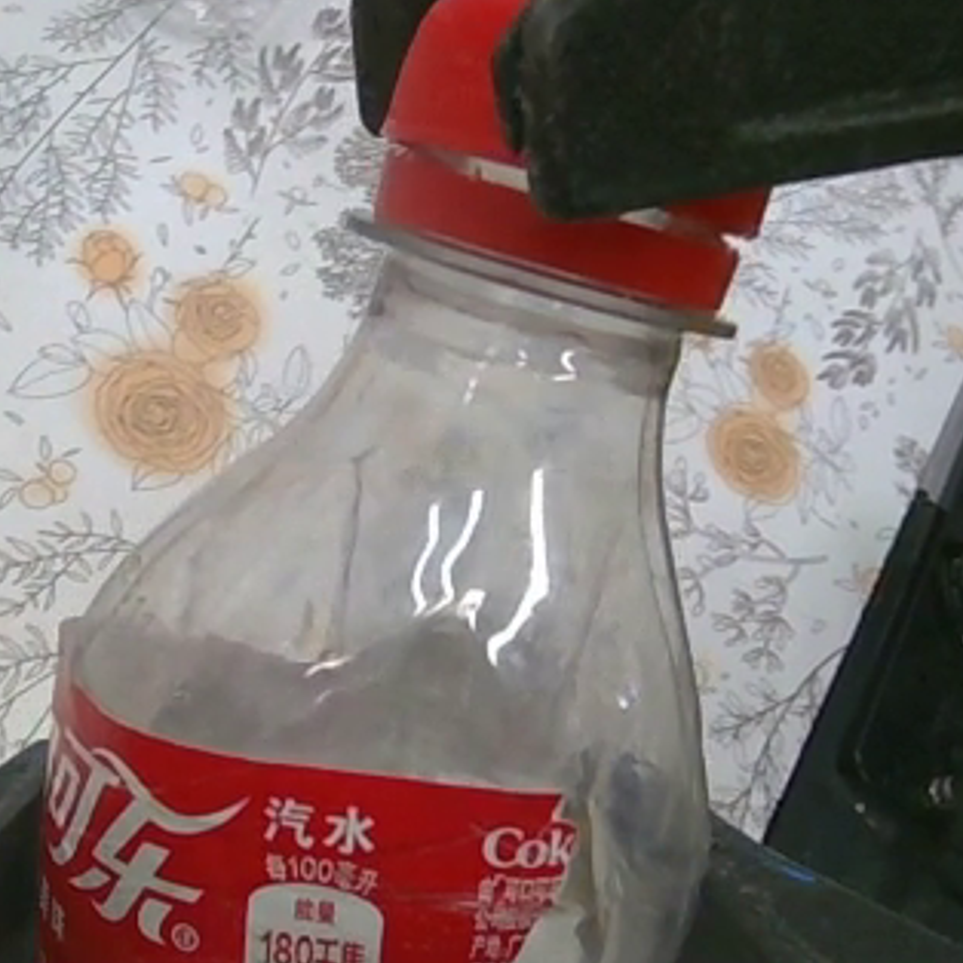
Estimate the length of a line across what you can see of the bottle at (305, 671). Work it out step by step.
True size ≈ 5.2 cm
Opposite edges: (61, 650), (694, 705)
Apparent size = √((694 − 61)² + (705 − 650)²) = 635 px
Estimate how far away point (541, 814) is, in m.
0.09
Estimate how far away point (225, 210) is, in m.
0.40
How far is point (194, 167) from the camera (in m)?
0.41
